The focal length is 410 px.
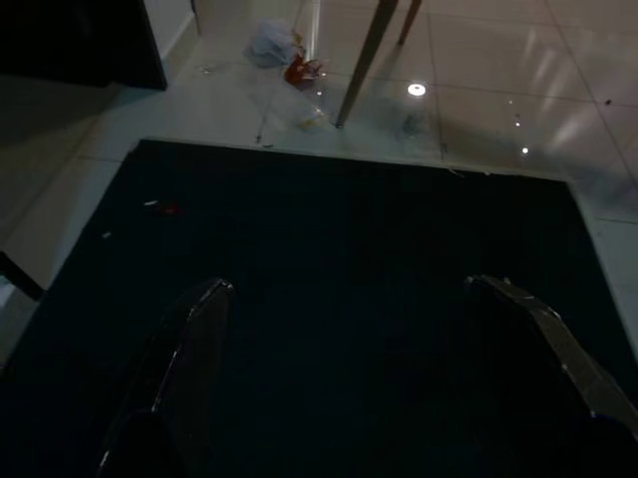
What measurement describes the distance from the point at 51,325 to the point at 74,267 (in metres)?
0.144

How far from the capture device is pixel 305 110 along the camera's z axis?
4.451 ft

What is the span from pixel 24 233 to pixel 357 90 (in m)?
0.974

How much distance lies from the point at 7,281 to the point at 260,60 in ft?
3.659

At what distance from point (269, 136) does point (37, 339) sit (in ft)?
2.628

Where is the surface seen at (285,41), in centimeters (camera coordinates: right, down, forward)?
(-14.1, -73.7, 152.6)

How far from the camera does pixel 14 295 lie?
839 mm

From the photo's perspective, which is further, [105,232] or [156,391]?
[105,232]

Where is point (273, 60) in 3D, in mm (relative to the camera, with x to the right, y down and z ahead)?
(-188, -670, 1537)

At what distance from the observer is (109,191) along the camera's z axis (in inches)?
43.19

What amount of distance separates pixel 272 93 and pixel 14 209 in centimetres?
83.9

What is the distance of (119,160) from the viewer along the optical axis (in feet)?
3.863

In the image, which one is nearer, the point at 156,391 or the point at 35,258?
the point at 156,391

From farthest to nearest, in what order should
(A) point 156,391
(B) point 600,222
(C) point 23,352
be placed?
1. (B) point 600,222
2. (C) point 23,352
3. (A) point 156,391

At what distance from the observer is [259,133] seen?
1.275m

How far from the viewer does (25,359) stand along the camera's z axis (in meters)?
0.830

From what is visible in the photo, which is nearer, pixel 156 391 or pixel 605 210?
pixel 156 391

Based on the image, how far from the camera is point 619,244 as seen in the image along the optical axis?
1082 mm

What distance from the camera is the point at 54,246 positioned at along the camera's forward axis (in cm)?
98.8

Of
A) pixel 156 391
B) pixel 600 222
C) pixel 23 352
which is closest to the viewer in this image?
pixel 156 391

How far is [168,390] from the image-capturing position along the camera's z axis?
7.0cm

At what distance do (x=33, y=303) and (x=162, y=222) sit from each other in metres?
0.329

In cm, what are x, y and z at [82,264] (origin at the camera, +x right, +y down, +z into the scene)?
(-57.3, 6.5, 96.2)
